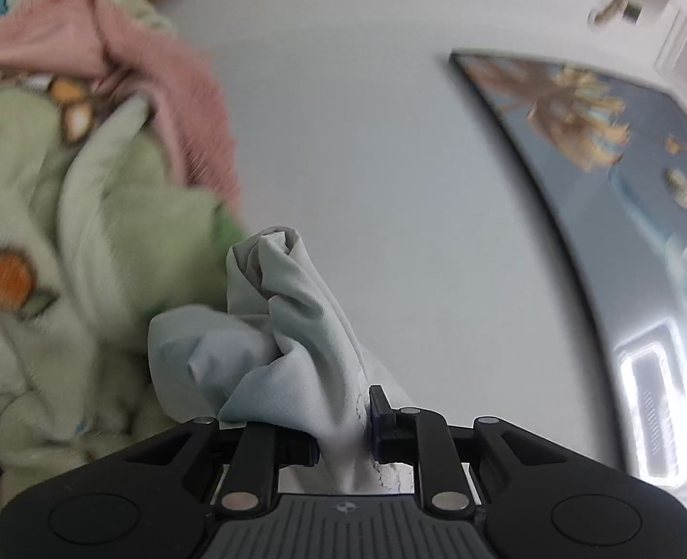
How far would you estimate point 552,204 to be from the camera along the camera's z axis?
0.58 m

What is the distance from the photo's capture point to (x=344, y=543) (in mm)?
47

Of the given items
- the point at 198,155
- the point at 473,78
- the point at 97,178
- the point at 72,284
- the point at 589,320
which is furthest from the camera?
the point at 473,78

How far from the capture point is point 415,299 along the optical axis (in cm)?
53.9

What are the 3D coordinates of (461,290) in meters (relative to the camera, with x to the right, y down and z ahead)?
(0.184, 0.015, 0.542)

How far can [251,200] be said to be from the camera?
64.1 cm

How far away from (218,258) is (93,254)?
0.355 ft

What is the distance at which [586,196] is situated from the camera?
23.12 inches

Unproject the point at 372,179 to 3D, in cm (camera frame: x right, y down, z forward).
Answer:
(5.2, -18.6, 64.6)

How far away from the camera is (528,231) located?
0.58 m

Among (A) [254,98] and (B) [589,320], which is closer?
(B) [589,320]

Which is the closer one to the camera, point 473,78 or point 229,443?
point 229,443

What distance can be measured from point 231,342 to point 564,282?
1.926 ft

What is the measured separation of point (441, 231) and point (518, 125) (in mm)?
350

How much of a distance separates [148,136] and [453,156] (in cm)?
55.8

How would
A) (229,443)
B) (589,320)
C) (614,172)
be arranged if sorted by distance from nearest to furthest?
1. (229,443)
2. (589,320)
3. (614,172)

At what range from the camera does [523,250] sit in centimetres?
56.7

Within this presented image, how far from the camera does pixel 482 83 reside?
29.06 inches

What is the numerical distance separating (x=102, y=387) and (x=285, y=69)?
35.37 inches

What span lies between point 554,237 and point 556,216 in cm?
3.8

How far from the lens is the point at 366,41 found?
901 millimetres

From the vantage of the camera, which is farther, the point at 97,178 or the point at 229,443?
the point at 97,178

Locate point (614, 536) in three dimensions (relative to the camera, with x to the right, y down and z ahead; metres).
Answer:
(0.047, 0.043, 0.036)
